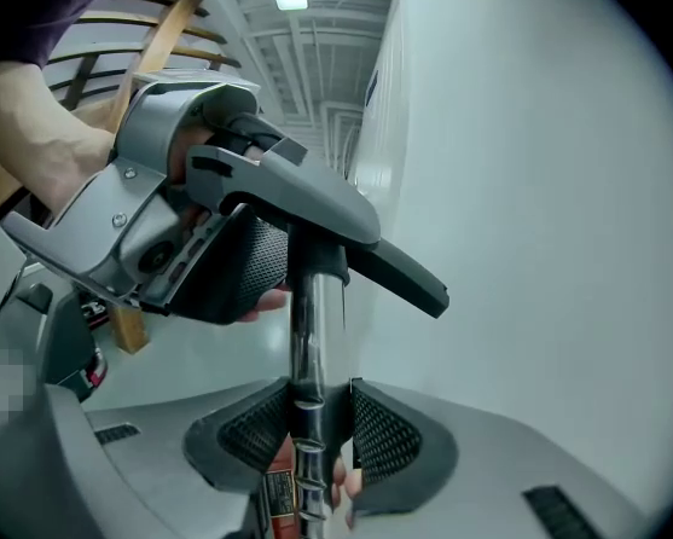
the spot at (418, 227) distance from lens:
35 cm
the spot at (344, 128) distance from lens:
222 cm
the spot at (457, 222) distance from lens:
23 cm
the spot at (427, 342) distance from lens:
25 cm
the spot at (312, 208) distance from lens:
10 cm
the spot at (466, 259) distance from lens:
20 cm
